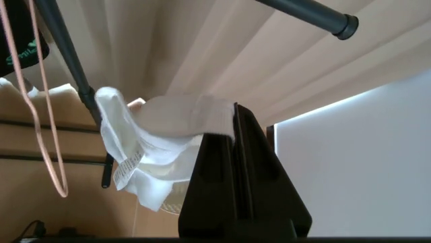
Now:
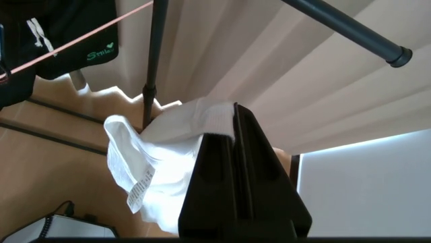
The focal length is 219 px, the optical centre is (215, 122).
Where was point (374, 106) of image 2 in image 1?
[334, 70]
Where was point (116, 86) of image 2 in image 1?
[68, 84]
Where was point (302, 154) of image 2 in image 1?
[275, 124]
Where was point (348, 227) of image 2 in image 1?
[323, 188]
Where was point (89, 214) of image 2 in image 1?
[66, 226]
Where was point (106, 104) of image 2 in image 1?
[61, 106]
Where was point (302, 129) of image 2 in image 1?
[270, 102]
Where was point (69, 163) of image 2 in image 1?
[31, 178]
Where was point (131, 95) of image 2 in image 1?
hidden
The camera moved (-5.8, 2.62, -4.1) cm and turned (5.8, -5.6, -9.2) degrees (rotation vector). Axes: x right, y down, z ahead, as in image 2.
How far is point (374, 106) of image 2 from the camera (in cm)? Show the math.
In image 1: (334, 70)
Lens distortion: small
With the camera's turn undone = (334, 70) rotated by (-5.8, 5.6, 9.2) degrees = (367, 113)
Parallax in x = 367 - 374 = -7 px, too small to triangulate
Estimated depth: about 80.8 cm
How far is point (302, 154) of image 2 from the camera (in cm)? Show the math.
In image 1: (275, 124)
Lens distortion: small
With the camera's turn undone = (275, 124) rotated by (-5.8, 5.6, 9.2) degrees = (296, 158)
Parallax in x = 296 - 302 = -6 px, too small to triangulate
Estimated depth: about 148.7 cm
